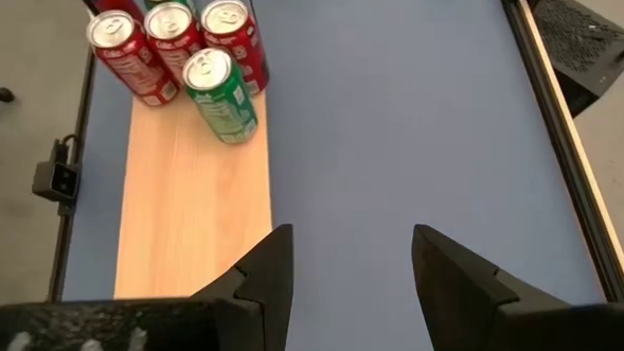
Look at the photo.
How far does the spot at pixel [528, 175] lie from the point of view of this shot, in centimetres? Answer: 49.6 cm
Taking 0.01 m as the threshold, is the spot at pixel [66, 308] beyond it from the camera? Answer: yes
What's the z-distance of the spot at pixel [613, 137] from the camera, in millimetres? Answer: 1453 mm
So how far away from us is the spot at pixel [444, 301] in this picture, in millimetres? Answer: 80 mm
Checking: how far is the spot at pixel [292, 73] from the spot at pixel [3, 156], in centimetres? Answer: 152.3 cm
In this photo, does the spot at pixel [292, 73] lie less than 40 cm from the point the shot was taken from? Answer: no
